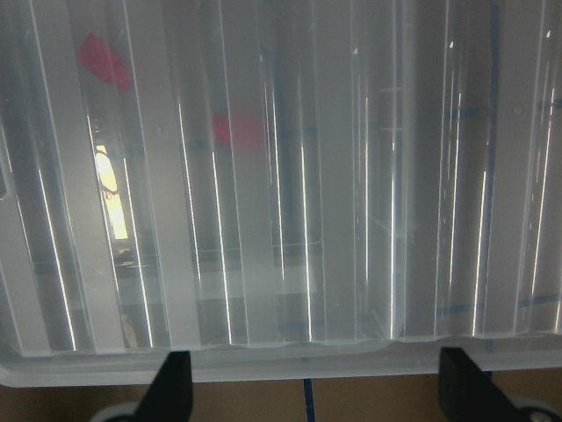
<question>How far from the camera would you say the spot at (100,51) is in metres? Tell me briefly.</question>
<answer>It's 0.290 meters away.</answer>
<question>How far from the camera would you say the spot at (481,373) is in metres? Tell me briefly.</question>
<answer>It's 0.124 meters away.</answer>
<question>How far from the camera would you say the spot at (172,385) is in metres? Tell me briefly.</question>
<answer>It's 0.122 meters away.</answer>
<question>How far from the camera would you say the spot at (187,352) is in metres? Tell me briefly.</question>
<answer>It's 0.140 meters away.</answer>
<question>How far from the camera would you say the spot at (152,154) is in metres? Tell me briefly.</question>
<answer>It's 0.308 meters away.</answer>
